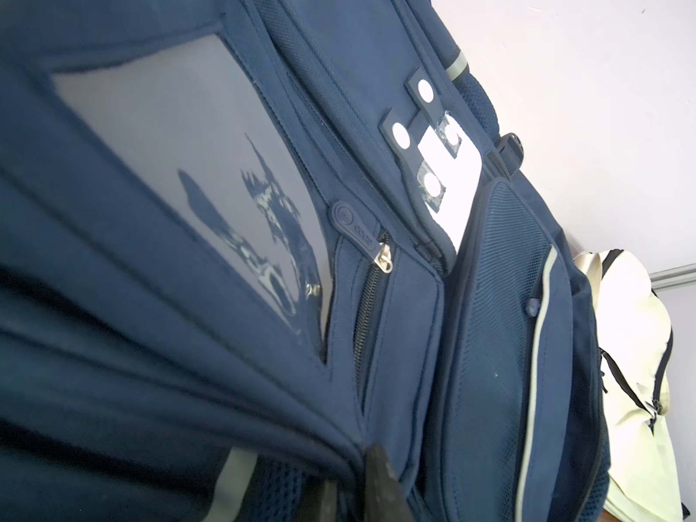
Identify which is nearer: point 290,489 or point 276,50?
point 290,489

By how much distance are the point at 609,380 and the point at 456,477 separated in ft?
1.381

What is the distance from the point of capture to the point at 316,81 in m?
0.136

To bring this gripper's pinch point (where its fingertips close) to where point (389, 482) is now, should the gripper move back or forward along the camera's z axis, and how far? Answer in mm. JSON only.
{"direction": "back", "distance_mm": 23}

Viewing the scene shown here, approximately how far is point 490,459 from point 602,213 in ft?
1.973

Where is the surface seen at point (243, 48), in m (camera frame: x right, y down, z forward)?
(-0.040, -0.075, 0.112)

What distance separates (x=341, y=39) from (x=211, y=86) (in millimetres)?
91

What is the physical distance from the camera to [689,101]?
40.0 centimetres

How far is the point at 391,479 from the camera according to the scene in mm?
72

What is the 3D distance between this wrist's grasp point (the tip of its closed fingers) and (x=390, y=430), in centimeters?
4.2

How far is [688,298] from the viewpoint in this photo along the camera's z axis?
1.894ft

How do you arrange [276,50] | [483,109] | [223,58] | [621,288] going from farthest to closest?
1. [621,288]
2. [483,109]
3. [276,50]
4. [223,58]

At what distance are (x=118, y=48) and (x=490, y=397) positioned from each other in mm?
204

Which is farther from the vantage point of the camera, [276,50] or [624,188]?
[624,188]

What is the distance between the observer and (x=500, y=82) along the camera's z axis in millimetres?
425

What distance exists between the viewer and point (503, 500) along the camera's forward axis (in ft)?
0.515

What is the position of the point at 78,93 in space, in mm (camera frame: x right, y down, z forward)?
(-57, -33, 62)

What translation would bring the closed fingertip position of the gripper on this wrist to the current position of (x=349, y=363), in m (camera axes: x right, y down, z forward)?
(0.002, -0.014, 0.023)

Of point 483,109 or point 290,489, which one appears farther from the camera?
point 483,109

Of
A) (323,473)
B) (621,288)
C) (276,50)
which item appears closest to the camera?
(323,473)

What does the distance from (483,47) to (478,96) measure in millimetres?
211

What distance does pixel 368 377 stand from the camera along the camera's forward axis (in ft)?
0.412

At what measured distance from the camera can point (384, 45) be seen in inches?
7.13

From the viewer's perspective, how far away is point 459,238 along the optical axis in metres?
0.185

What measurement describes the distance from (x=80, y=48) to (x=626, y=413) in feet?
2.066

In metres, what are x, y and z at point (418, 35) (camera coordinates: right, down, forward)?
(0.049, -0.145, 0.206)

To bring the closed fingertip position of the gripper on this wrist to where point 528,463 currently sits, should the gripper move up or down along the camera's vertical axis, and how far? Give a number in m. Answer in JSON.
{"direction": "down", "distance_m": 0.060}
